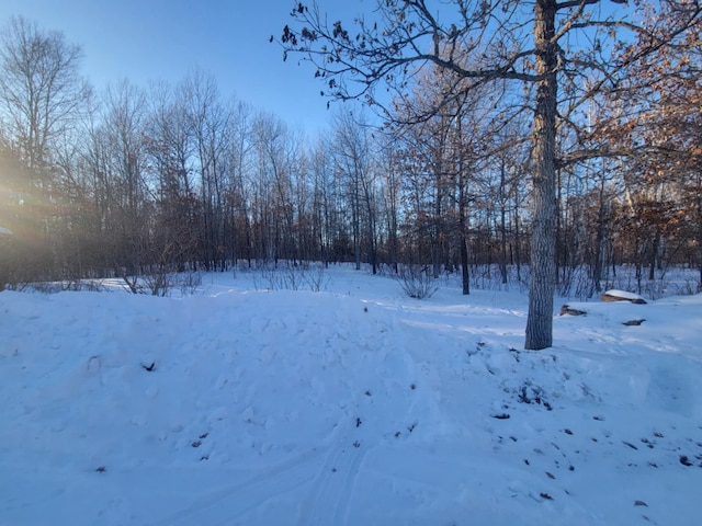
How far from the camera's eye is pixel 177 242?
859cm

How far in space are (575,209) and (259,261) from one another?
77.8ft

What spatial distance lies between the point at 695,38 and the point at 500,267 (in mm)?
17094

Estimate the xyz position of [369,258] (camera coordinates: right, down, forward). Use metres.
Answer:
(1.88, -0.51, 31.95)

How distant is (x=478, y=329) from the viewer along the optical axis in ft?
21.3

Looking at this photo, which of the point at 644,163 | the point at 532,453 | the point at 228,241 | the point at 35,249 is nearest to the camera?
the point at 532,453

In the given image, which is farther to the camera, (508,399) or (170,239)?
(170,239)

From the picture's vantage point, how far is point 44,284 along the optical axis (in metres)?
8.04

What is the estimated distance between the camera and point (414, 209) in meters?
17.0

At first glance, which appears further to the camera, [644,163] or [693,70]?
[644,163]

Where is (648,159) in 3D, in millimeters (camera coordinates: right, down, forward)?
(4536, -1579, 4691)

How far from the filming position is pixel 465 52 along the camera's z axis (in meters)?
4.07

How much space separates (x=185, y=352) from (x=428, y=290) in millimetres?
10184

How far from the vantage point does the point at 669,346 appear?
5.12 metres

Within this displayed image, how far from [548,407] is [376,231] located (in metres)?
28.2

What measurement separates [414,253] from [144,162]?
20.8 meters

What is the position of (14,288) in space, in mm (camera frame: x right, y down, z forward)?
(-7641, 586, 7000)

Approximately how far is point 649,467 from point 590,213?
18.6 metres

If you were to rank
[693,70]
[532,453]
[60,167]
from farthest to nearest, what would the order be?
[60,167], [693,70], [532,453]

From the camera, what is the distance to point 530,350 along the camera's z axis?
495cm

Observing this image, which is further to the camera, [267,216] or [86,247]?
[267,216]

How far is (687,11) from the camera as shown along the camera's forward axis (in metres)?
3.37

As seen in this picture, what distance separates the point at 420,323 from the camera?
641 centimetres
